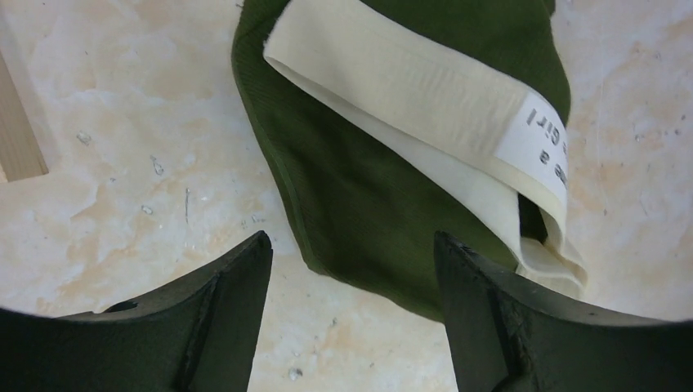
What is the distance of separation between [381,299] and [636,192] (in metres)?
0.156

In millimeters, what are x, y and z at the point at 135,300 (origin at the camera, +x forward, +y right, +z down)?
(80, -49, 24)

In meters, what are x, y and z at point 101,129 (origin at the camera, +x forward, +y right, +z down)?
(0.180, -0.129, -0.034)

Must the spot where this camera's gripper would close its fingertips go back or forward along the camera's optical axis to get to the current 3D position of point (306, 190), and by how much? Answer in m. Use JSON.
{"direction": "forward", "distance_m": 0.030}

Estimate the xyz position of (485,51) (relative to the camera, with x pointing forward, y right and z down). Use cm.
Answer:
(13.3, 5.1, -5.5)

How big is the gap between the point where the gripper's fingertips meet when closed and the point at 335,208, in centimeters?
3.8

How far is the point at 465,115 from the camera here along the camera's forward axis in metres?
0.133

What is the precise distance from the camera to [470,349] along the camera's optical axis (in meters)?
0.104

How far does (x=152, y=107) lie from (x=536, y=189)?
0.594 feet

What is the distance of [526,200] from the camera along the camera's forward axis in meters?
0.138

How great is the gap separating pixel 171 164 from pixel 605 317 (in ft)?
0.625

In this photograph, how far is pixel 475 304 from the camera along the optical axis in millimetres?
99

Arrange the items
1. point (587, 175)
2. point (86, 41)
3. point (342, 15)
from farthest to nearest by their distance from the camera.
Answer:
point (587, 175), point (86, 41), point (342, 15)

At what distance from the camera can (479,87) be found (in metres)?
0.132

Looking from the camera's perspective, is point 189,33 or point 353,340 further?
point 353,340

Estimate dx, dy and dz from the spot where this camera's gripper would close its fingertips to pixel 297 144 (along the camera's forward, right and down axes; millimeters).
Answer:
(24, -27, -44)

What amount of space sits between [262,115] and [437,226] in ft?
0.349

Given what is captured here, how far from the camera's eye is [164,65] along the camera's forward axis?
0.174m

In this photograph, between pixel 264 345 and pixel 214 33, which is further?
pixel 264 345

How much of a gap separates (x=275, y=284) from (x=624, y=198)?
7.99 inches

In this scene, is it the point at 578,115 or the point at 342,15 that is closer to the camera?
the point at 342,15

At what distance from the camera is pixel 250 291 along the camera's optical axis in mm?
117

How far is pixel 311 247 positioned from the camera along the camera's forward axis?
0.591ft

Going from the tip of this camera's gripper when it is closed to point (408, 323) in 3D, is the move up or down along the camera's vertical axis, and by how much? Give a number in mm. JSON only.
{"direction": "down", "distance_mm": 57}

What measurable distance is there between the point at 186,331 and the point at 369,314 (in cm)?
14.9

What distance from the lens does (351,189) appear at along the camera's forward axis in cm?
18.2

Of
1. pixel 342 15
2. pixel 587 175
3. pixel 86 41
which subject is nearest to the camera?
pixel 342 15
